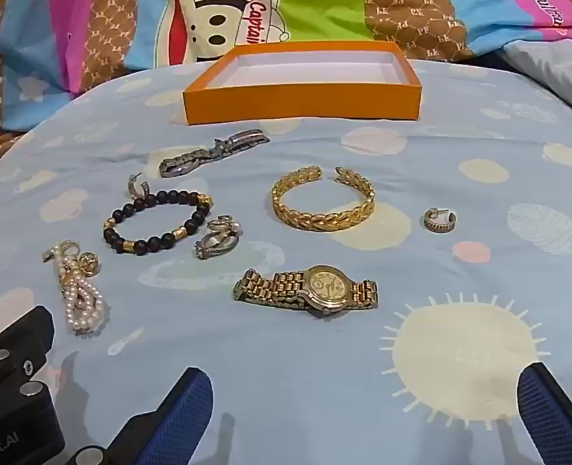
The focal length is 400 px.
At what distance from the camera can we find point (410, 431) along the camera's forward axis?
122 mm

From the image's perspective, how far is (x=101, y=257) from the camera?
220mm

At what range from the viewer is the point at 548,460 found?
7.5 cm

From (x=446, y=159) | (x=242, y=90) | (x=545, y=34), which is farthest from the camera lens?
(x=545, y=34)

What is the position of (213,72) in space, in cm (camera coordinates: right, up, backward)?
(-8.3, 17.1, -41.3)

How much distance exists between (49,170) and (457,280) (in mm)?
348

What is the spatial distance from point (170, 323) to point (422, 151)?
8.11 inches

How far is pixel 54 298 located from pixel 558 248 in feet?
0.91

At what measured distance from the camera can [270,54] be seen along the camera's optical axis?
496 mm

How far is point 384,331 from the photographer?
0.520 feet

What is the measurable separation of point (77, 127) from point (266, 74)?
231mm

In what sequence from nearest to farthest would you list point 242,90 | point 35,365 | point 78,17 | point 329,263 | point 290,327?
point 35,365 → point 290,327 → point 329,263 → point 242,90 → point 78,17

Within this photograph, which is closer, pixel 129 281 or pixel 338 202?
pixel 129 281

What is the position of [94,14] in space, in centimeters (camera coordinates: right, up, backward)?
(-37.8, 40.5, -62.3)

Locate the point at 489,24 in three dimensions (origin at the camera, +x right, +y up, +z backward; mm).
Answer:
(287, 323, -501)

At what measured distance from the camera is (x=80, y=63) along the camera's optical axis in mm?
630

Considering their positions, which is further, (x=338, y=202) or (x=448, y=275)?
(x=338, y=202)

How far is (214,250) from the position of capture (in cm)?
20.7

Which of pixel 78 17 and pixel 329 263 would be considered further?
pixel 78 17

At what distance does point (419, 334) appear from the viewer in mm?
155

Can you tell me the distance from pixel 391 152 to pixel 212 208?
5.15 inches

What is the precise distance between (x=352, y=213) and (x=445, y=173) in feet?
0.27

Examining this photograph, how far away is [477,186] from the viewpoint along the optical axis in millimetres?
237
